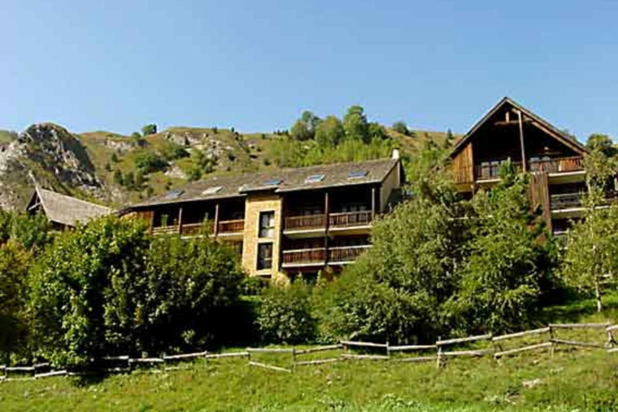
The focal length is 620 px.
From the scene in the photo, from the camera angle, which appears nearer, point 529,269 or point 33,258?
point 529,269

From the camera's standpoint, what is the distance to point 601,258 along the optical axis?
2348 cm

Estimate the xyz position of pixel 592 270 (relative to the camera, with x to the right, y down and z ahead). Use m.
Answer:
(10.69, 2.42, 23.44)

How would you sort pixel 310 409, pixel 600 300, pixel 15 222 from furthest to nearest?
pixel 15 222
pixel 600 300
pixel 310 409

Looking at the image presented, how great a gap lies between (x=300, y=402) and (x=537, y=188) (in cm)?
2352

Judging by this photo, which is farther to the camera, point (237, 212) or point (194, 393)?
point (237, 212)

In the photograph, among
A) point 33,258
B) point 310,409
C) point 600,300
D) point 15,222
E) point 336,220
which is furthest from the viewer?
point 15,222

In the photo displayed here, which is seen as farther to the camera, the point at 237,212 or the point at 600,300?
the point at 237,212

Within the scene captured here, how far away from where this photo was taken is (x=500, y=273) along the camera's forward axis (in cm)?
2361

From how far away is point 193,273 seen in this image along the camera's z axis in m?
26.6

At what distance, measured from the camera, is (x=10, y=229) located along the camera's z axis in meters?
45.8

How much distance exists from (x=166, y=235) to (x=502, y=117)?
73.5ft

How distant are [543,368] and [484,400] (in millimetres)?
2850

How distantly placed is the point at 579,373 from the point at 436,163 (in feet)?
55.6

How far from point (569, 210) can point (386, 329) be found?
17.7 metres

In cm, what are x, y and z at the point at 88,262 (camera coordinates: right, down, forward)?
(-956, 247, 2688)

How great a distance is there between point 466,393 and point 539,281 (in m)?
10.7

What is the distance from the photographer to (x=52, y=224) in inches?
2137

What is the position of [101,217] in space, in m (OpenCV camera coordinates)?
(-9.91, 0.53, 29.61)

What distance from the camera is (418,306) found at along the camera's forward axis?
76.1 ft

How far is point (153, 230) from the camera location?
124 ft

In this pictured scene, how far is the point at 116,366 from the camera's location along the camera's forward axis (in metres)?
25.3

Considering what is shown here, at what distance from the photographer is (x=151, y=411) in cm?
1955
